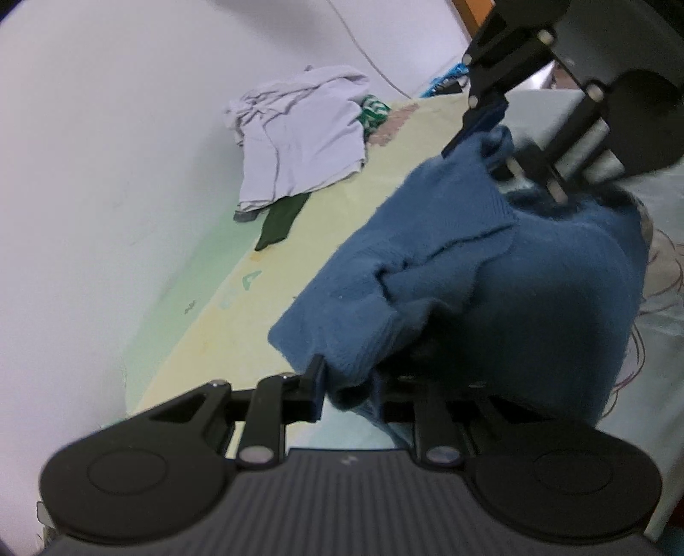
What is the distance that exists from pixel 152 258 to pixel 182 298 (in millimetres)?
140

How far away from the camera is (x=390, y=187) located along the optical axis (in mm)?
371

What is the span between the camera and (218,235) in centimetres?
62.3

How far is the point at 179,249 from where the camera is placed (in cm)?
62.3

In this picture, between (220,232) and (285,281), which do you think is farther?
(220,232)

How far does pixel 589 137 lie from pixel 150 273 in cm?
73.2

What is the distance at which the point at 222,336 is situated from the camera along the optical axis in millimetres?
389

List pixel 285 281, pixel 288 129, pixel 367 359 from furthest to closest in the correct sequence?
pixel 288 129
pixel 285 281
pixel 367 359

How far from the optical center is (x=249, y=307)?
1.288ft

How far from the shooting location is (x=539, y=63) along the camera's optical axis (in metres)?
0.112

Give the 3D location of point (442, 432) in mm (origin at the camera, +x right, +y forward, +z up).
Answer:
(21, 68, -35)

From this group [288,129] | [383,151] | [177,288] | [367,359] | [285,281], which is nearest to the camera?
[367,359]

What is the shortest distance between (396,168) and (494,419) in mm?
374

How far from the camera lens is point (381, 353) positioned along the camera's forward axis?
134 millimetres

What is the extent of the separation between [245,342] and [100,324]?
466 millimetres

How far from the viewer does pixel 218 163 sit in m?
0.625

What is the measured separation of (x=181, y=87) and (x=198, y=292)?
1.473ft

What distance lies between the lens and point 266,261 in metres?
0.438

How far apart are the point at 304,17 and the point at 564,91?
0.688 m

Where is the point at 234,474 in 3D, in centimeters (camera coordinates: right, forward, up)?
(-2.3, 5.3, -3.7)

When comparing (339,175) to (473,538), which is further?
(339,175)

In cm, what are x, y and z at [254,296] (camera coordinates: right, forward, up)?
(-12.6, 40.1, -1.2)
